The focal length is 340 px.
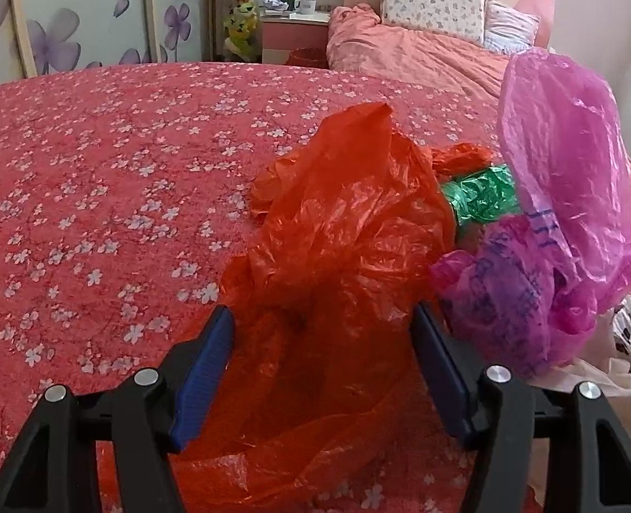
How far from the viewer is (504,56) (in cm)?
151.9

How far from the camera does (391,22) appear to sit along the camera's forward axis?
5.043 ft

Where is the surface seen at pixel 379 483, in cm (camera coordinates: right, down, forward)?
(2.5, 9.2, 11.0)

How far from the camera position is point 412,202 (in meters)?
0.117

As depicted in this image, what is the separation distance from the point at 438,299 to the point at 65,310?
17.6cm

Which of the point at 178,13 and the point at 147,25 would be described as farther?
the point at 178,13

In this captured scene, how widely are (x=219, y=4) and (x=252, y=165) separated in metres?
2.220

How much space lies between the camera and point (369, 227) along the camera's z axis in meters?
0.111

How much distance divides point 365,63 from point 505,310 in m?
1.244

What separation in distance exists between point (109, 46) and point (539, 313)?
1499 millimetres

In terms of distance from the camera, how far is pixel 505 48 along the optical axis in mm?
1547

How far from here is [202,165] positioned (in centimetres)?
21.8

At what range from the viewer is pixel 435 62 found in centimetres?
121.3

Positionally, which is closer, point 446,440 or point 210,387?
point 210,387

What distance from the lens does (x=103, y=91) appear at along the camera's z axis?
0.946 ft

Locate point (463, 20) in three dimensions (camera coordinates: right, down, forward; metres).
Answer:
(0.892, -1.394, 1.502)
